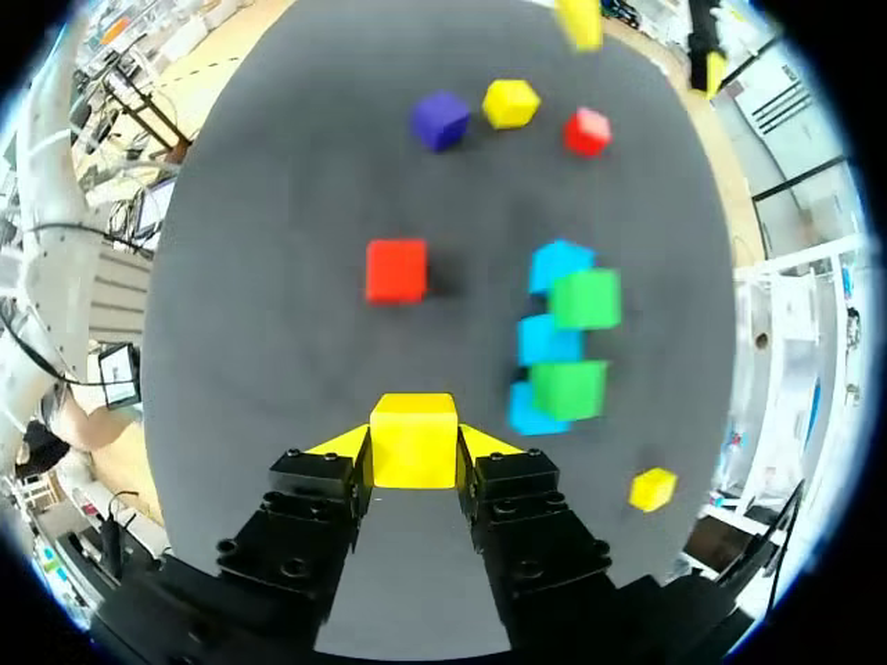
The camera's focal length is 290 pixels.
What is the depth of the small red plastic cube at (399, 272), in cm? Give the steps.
True size ≈ 3.3 cm
Edges: (366, 272), (426, 272)
Size in pixels = 426 − 366 = 60 px
Depth = focal length × true size / size in pixels = 290 × 3.3 / 60 = 15.9 cm
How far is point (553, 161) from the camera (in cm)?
20.4
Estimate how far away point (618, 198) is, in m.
0.208
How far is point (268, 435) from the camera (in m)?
0.176
